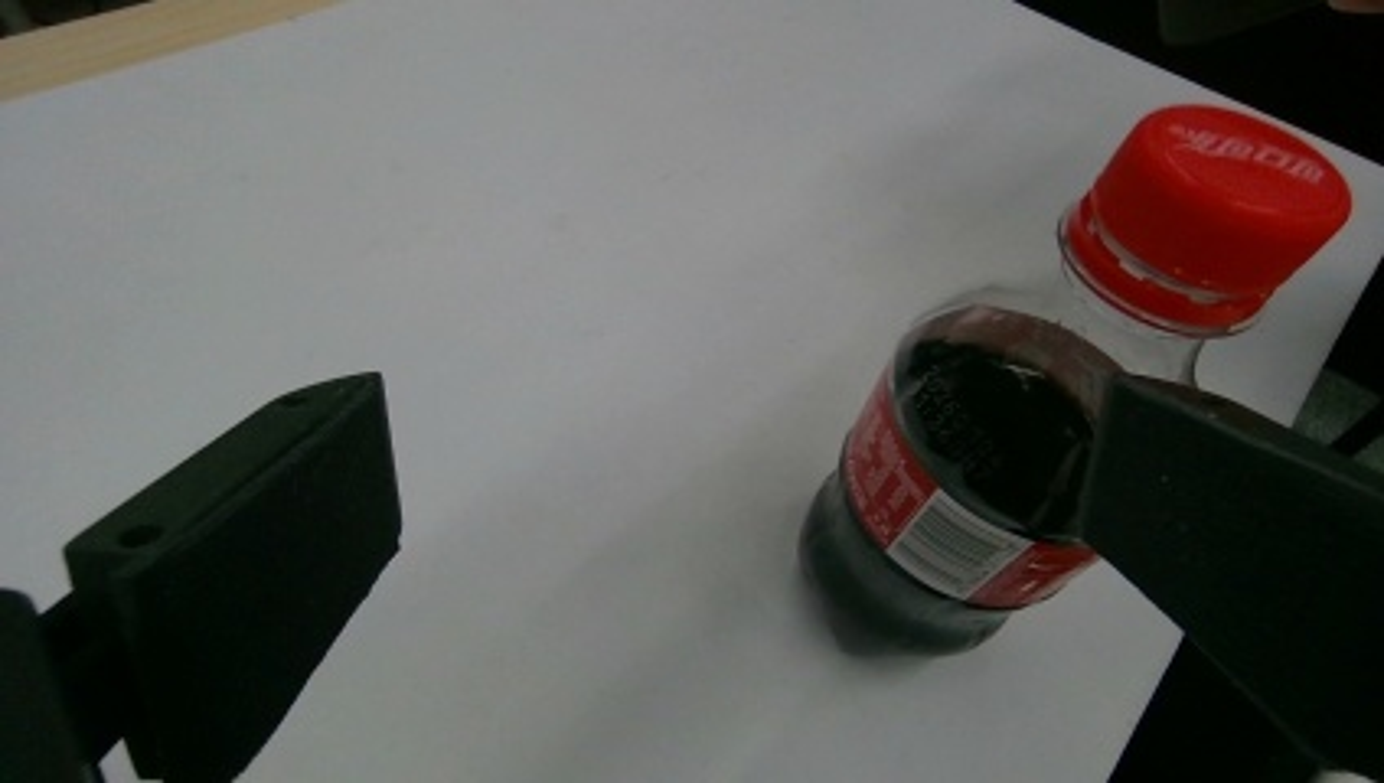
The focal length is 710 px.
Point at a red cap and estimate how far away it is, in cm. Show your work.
Pixel: (1212, 207)
Edge pixels: (1136, 311), (1273, 128)
Span in the image = √((1273 − 1136)² + (311 − 128)²) = 229 px
True span ≈ 4.3 cm
Distance from the camera = focal length × true span ÷ span in the image = 710 × 4.3 ÷ 229 = 13.3 cm
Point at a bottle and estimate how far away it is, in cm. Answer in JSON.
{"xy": [938, 543], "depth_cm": 16.9}
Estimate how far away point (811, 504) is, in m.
0.243
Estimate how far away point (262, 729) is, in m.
0.067
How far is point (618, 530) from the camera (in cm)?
23.0
